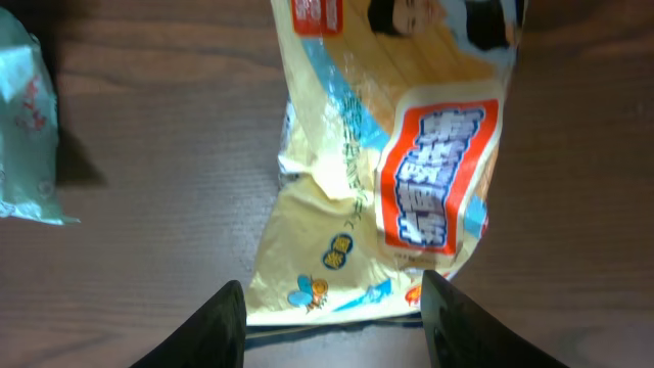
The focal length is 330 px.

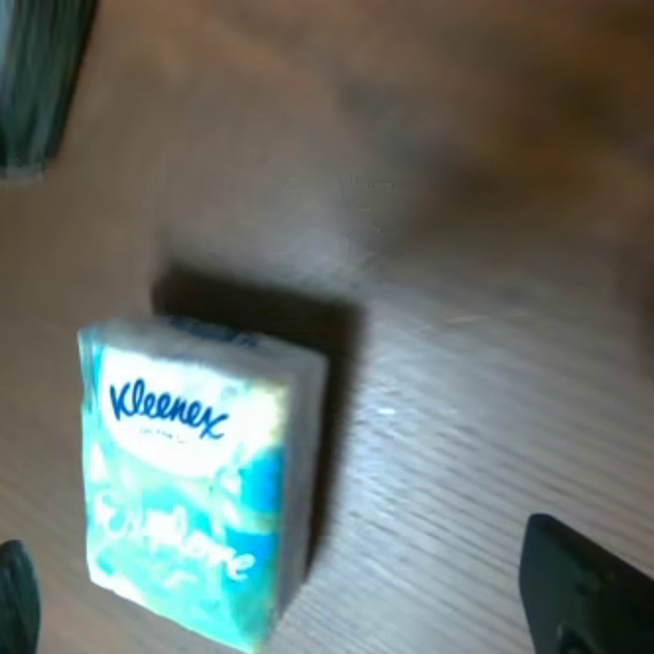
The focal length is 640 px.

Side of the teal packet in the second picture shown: left.
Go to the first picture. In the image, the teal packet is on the left.
